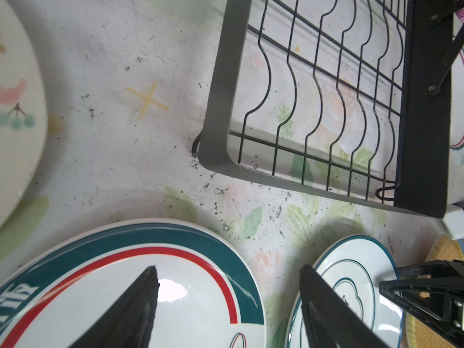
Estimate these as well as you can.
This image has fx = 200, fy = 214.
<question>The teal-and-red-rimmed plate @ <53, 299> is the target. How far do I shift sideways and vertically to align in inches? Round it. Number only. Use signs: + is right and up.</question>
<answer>-4, -1</answer>
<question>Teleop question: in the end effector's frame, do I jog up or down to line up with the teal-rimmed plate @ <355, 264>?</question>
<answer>down</answer>
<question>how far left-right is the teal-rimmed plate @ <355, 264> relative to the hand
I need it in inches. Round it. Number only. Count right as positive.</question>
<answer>6</answer>
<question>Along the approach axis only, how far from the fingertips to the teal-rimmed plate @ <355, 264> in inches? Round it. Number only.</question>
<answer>4</answer>
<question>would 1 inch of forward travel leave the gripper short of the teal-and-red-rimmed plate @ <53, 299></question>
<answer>No.</answer>
